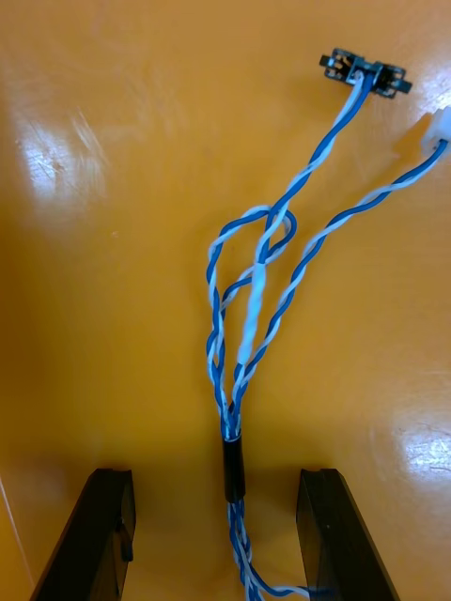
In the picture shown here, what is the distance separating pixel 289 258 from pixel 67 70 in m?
0.060

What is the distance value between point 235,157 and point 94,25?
37 mm

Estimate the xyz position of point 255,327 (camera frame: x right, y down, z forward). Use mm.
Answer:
(9, 6, 85)

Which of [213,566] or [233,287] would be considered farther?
[213,566]

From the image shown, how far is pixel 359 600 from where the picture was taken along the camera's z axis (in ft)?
0.212

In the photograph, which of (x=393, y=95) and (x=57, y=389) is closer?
(x=393, y=95)

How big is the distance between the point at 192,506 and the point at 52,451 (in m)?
0.042

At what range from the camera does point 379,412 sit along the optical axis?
93 mm

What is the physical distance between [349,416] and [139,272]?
0.063 metres

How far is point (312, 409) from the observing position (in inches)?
3.69

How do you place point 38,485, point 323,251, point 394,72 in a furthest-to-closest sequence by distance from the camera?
1. point 38,485
2. point 323,251
3. point 394,72

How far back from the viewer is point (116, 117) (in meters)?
0.076

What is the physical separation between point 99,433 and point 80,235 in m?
0.052

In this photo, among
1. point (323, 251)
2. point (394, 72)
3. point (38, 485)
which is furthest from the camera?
point (38, 485)

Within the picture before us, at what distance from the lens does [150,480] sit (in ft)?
0.334

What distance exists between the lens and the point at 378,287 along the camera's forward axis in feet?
0.277

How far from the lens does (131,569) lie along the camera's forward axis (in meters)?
0.112

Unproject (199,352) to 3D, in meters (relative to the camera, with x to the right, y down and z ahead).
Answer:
(-0.004, 0.013, 0.090)

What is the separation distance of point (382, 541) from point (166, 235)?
104mm

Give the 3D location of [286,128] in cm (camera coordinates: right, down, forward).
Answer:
(1.4, -3.5, 7.5)

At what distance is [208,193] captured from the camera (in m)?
0.080

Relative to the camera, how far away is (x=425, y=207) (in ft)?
0.258

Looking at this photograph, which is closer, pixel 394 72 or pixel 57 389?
pixel 394 72
